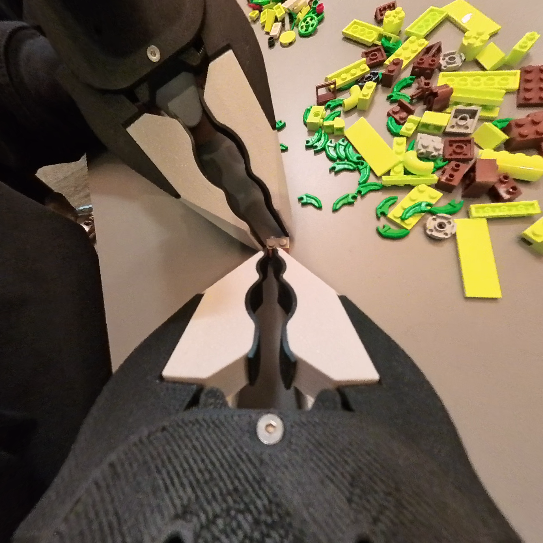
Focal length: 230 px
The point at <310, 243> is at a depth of 0.161 metres.
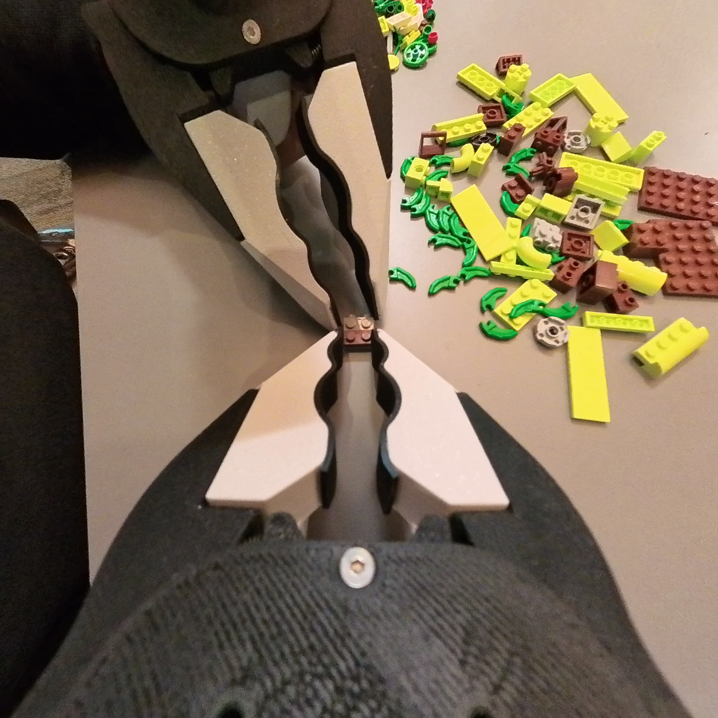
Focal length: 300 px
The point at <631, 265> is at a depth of 0.159 metres.
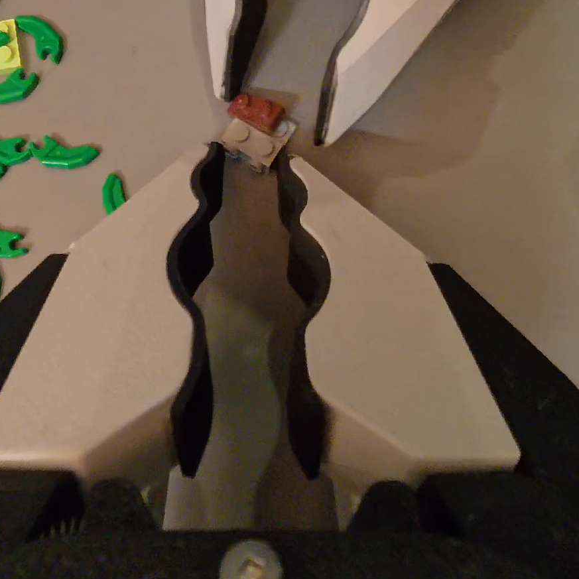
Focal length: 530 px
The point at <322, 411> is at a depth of 0.074 metres.
